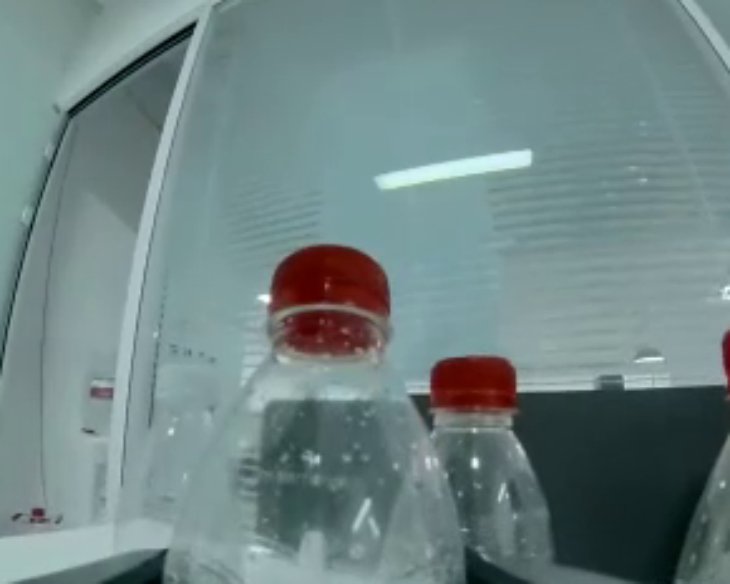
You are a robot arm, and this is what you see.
### What's the distance to point x=323, y=404 from the camera position? Roughly is fine.
3 inches

### Work out how much farther point x=285, y=172 lies from the camera than the bottle at x=313, y=565 does. Roughly is fine.
29 inches

### which is deeper point x=44, y=81 or point x=449, y=44
Point x=44, y=81

### Estimate depth: point x=54, y=315. Roughly is fine.
61 inches

### What distance separates point x=225, y=36 from the camera? Roughly is fine.
43 inches

